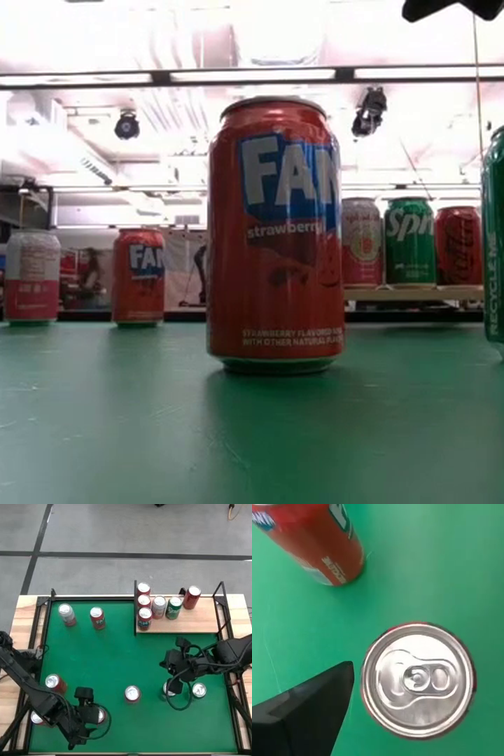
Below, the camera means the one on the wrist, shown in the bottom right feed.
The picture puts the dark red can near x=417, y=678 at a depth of 0.11 m.
